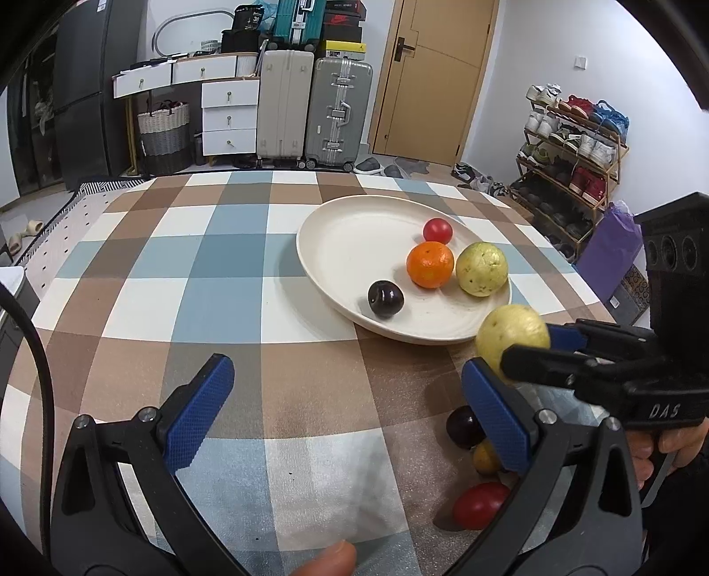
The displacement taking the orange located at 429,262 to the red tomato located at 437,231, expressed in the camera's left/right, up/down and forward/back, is 27mm right, 36mm up and 57mm forward.
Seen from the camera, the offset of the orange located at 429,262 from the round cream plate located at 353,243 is 59mm right, 22mm down and 52mm back.
